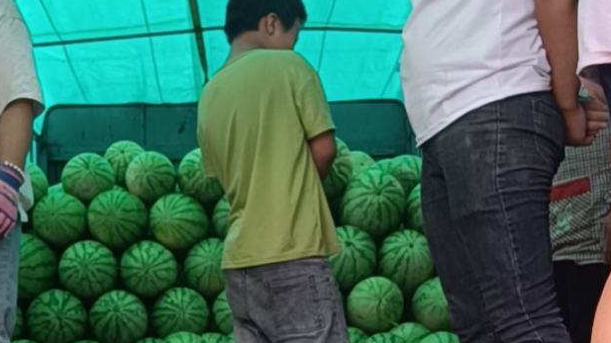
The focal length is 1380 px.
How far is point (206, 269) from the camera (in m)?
5.773
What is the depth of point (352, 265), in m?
5.660
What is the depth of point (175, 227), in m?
5.789
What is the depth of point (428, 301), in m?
5.598
